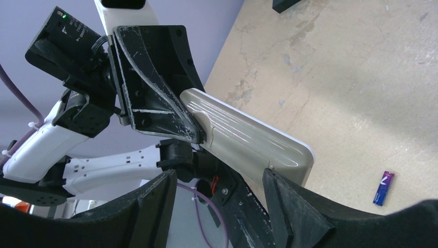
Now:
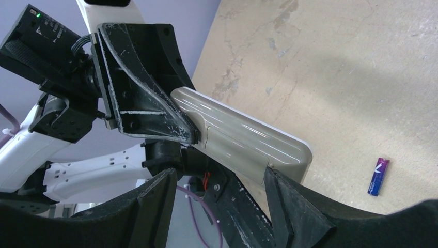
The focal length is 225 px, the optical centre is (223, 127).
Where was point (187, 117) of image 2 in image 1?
moved
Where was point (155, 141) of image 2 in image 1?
[170, 143]
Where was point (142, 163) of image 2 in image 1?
[157, 163]
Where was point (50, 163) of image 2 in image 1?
[70, 158]
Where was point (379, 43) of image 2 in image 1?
[389, 67]
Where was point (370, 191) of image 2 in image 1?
[375, 201]
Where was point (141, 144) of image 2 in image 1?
[156, 145]
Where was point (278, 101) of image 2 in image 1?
[290, 113]
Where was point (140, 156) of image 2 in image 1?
[155, 157]
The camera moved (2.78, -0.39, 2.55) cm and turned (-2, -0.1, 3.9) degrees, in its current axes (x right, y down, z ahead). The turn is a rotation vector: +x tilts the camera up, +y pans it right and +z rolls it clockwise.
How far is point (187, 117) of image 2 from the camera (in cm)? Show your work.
Match in image 1: it moved, so can't triangulate
Depth by eye ≈ 18.4 cm
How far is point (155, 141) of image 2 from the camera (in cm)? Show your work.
Match in image 1: (170, 143)
Lens distortion: small
Without the rotation = (170, 143) rotated by (2, 0.1, -3.9) degrees = (171, 139)
Parallax in x = 171 − 155 = 16 px
Pixels from centre = 171 − 223 = -52 px
Depth = (focal length × move right − pixels from centre × move ahead) / parallax = (225 × 2.78 − (-52) × 2.55) / 16 = (625.5 − (-132.6)) / 16 = 758.1 / 16 = 47.4 cm
